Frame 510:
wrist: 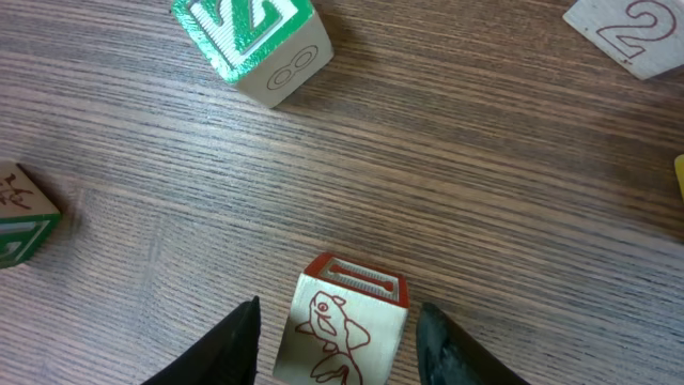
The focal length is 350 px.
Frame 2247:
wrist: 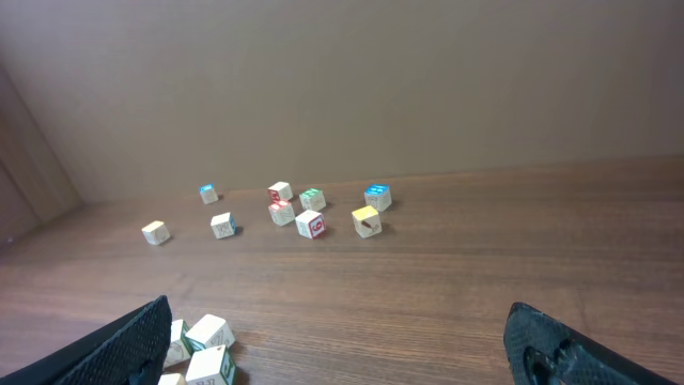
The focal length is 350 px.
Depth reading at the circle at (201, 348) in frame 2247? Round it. 33 cm
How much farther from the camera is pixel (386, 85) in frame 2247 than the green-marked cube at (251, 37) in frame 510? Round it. 49 cm
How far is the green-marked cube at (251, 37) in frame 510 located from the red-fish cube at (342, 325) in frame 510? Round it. 8 cm
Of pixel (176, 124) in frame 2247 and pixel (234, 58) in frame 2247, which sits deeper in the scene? pixel (176, 124) in frame 2247
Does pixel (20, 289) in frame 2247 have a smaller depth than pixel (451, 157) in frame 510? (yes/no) no
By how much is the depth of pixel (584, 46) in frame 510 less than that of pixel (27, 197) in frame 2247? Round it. 74 cm
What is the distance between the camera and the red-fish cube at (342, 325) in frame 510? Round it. 9 cm
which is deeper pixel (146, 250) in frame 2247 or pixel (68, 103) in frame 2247 pixel (68, 103) in frame 2247
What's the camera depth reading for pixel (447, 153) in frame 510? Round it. 11 cm
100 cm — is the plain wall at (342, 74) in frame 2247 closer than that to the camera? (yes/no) yes
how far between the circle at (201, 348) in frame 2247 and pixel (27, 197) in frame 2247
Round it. 83 cm
